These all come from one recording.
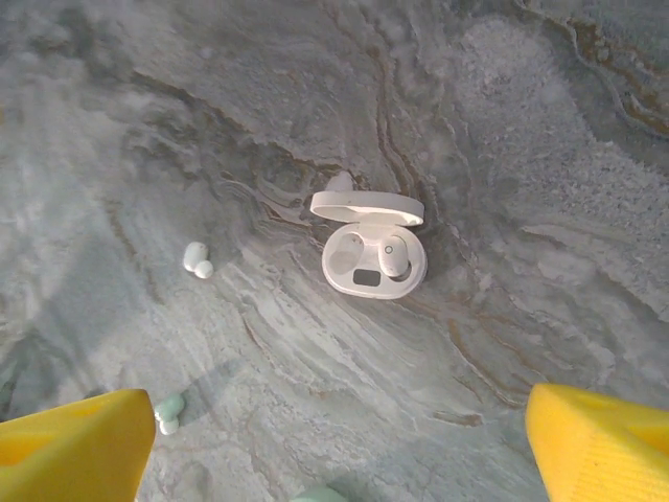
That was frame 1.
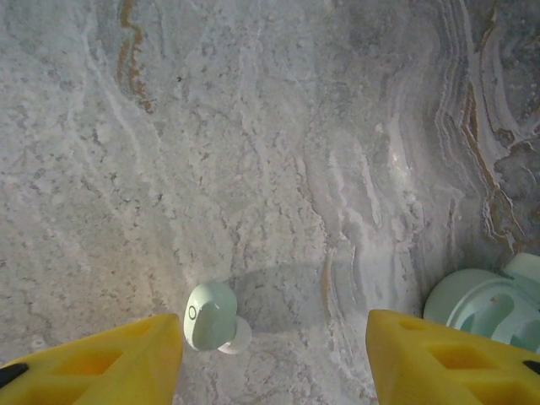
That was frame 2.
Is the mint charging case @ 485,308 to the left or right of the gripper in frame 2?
right

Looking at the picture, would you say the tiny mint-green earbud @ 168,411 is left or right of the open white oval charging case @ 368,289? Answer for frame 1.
left

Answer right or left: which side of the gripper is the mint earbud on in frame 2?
left

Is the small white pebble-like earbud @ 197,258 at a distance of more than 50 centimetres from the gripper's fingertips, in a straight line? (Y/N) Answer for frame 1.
N

